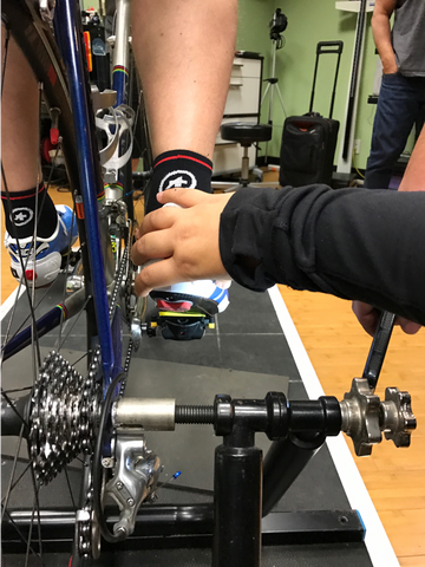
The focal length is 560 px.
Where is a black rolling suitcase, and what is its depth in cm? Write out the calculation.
Location: (311, 137)
Edges: (299, 186), (333, 41)
Size in pixels = √((333 - 299)² + (186 - 41)²) = 149 px
True size ≈ 81.8 cm
Depth = focal length · true size / size in pixels = 560 · 81.8 / 149 = 307.4 cm
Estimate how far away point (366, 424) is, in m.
0.710
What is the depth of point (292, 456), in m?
0.799
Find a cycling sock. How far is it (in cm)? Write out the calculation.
Location: (178, 174)
Edges: (149, 187), (210, 161)
Size in pixels = √((210 - 149)² + (187 - 161)²) = 66 px
True size ≈ 10.3 cm
Depth = focal length · true size / size in pixels = 560 · 10.3 / 66 = 87.4 cm
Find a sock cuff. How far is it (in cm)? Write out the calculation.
Location: (182, 156)
Edges: (156, 157), (211, 162)
Size in pixels = √((211 - 156)² + (162 - 157)²) = 55 px
True size ≈ 8.6 cm
Depth = focal length · true size / size in pixels = 560 · 8.6 / 55 = 87.6 cm
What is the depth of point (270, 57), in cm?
449.9
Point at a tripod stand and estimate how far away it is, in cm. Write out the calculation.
Location: (273, 84)
Edges: (266, 164), (276, 33)
Size in pixels = √((276 - 266)² + (164 - 33)²) = 131 px
True size ≈ 99.2 cm
Depth = focal length · true size / size in pixels = 560 · 99.2 / 131 = 424.1 cm
